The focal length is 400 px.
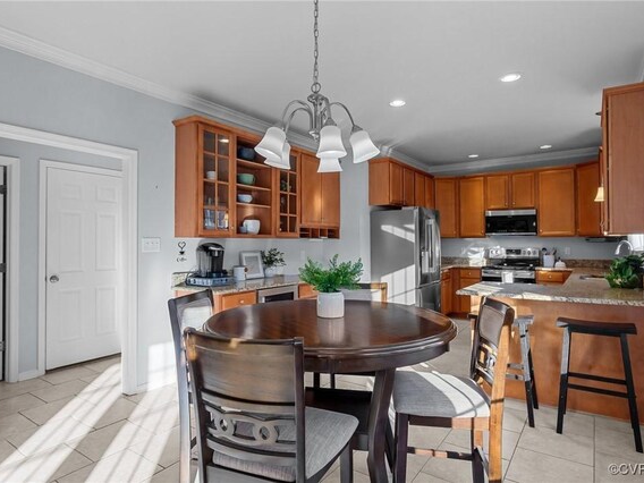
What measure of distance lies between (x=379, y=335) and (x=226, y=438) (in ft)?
2.31

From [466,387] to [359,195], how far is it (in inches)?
159

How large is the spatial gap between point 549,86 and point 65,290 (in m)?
4.89

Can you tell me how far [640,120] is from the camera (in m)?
2.71

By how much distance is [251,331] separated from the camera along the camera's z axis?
1716 millimetres

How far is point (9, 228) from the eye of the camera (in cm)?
356

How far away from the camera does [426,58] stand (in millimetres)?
2931

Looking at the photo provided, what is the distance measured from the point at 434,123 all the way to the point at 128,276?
3.52 m

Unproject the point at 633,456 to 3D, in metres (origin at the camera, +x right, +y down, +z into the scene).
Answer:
(1.77, 1.22, 2.30)

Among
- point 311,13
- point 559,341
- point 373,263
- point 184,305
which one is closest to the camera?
point 184,305

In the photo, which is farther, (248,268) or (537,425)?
(248,268)

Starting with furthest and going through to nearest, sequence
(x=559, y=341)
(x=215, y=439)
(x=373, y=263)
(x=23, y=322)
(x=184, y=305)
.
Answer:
(x=373, y=263), (x=23, y=322), (x=559, y=341), (x=184, y=305), (x=215, y=439)

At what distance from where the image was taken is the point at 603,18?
2455mm

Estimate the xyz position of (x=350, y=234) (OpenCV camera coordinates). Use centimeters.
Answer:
(40, -10, 564)

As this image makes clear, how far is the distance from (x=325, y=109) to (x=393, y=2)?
736 millimetres

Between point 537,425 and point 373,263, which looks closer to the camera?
point 537,425

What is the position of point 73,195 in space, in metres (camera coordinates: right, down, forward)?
(-2.51, -0.46, 4.02)

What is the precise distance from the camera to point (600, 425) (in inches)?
106

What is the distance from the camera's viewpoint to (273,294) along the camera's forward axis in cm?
380

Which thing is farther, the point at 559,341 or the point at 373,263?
the point at 373,263

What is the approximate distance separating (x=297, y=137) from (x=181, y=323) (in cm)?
352

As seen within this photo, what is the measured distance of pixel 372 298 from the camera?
311cm

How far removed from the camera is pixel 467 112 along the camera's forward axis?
417cm
